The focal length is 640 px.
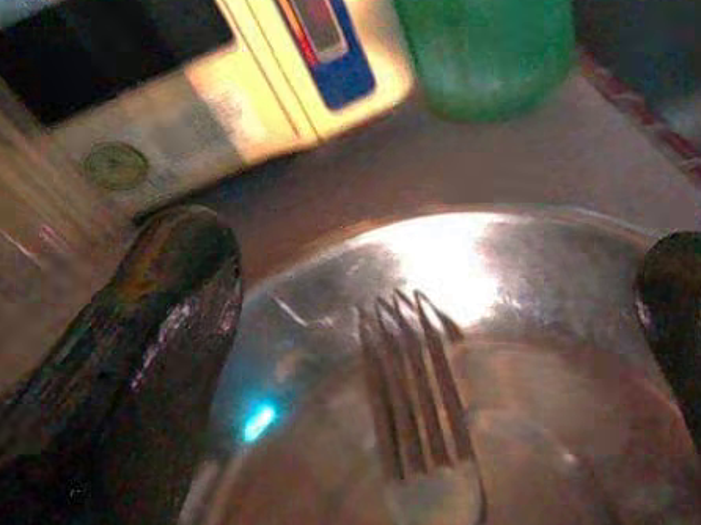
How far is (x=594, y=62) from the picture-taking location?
23.8 cm

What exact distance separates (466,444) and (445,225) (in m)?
0.056

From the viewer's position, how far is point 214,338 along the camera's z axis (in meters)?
0.090

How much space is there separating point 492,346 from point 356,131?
0.369 feet

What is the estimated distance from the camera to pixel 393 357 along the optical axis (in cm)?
17.7

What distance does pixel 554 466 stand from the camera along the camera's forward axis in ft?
0.501

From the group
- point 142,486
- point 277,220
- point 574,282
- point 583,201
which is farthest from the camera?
point 277,220

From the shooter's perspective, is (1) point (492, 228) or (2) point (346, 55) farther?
(2) point (346, 55)

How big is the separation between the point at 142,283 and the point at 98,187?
144 millimetres

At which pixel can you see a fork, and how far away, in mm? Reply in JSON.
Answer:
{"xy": [425, 464], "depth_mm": 164}

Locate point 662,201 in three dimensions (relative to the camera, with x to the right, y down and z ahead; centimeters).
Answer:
(9.7, -1.8, 18.8)

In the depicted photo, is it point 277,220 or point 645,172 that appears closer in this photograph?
point 645,172

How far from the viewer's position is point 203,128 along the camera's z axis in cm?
21.2

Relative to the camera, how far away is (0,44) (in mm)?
178

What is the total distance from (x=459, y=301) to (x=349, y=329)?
32mm

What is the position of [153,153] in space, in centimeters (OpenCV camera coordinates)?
(-6.6, -3.7, 21.5)

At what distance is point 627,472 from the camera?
0.145 metres

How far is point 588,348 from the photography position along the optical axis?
0.535 feet
